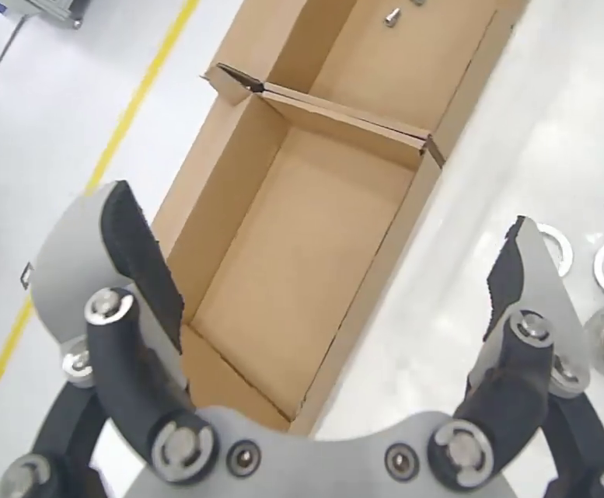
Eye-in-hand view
What distance separates the spot at pixel <49, 127> from the camera? Report lengths in mm. Return JSON.
=> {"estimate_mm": 2420}
How much is the distance from the spot at pixel <169, 397> to the spot at pixel <49, 127>? Report lengths in mm. Return JSON.
=> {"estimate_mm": 2993}
Compare the depth of the spot at pixel <198, 276> and the spot at pixel <361, 487>. Which is farther? Return JSON.
=> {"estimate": "spot at pixel <198, 276>"}
what depth is the spot at pixel <550, 134> at
Report lengths in mm. Return JSON.
=> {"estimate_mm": 303}
Give the depth of the spot at pixel <188, 298> relative to the camera. Report lengths in mm. Return JSON.
=> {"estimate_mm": 480}
Under 40 millimetres from the camera, the spot at pixel <169, 397>? Return JSON.
=> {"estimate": false}
Find the distance between the spot at pixel <253, 285> and the camera. Report lengths in mm. Return JSON.
=> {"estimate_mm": 450}
I'm wondering how far the spot at pixel <253, 285> is from the spot at pixel <361, 487>. Report lengths in mm. Return JSON.
=> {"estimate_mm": 395}
